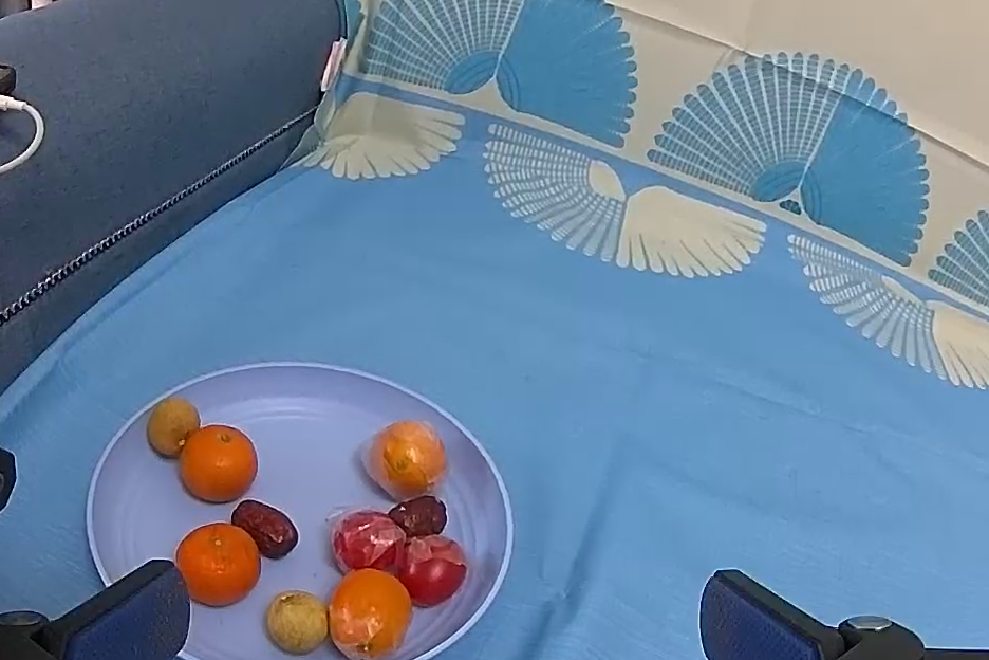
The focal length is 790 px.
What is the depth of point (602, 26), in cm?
65.9
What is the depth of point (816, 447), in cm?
47.5
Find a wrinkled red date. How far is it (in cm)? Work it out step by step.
Pixel: (267, 525)
Edges: (242, 501), (290, 552)
Size in pixels = √((290 - 242)² + (552 - 501)²) = 70 px
True size ≈ 3.3 cm
Distance = focal length × true size / size in pixels = 790 × 3.3 / 70 = 37.2 cm
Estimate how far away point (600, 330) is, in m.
0.546
